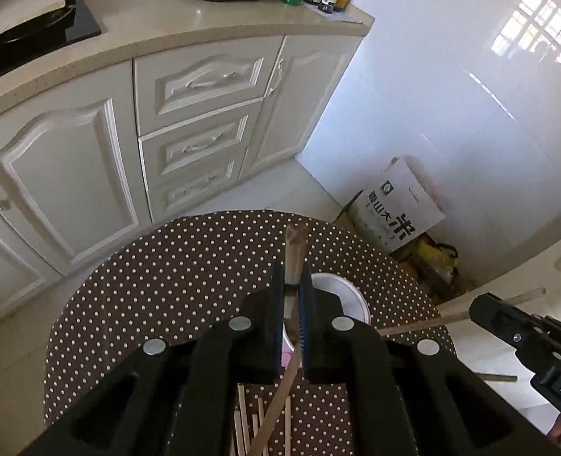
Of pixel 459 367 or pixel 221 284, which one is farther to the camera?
pixel 221 284

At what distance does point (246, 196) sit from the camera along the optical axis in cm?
121.6

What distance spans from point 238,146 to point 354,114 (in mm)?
494

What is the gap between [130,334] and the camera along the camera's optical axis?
9.76 inches

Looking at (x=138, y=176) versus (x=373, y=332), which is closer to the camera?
(x=373, y=332)

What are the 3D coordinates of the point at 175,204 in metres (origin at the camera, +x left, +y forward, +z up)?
(0.379, 0.939, 0.079)

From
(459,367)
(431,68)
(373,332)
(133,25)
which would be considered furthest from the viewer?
(431,68)

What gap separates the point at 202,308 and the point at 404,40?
970mm

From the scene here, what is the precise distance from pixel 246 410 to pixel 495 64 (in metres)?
1.00

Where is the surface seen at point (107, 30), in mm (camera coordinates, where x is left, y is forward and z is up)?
(343, 348, 368)

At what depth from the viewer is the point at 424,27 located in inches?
24.67

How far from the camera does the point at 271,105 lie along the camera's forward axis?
838 mm

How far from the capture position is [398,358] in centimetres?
6.9

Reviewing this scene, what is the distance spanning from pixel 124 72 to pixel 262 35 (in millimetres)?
340

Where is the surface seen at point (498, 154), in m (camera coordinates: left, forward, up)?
(-0.719, 0.673, 0.225)

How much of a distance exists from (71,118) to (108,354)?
0.43 metres

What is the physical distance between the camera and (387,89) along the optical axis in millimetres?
859

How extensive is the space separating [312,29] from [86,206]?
31.14 inches

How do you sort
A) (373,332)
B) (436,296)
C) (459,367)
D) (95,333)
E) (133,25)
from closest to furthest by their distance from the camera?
1. (459,367)
2. (373,332)
3. (95,333)
4. (133,25)
5. (436,296)

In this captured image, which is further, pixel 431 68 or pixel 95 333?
pixel 431 68

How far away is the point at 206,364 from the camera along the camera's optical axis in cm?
6.5

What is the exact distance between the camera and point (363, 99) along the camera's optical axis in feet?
3.13

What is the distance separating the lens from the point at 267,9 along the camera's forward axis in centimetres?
56.8
